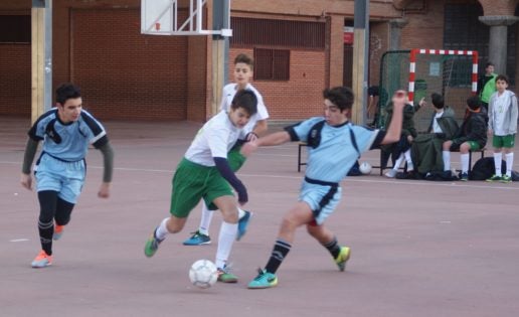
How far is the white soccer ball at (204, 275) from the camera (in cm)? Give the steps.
Edge pixels: (188, 273), (217, 273)
Real size ≈ 21.9 cm
Size in pixels = 217 - 188 = 29 px
Focal length ≈ 1140 px
Depth = focal length × real size / size in pixels = 1140 × 21.9 / 29 = 860.9 cm
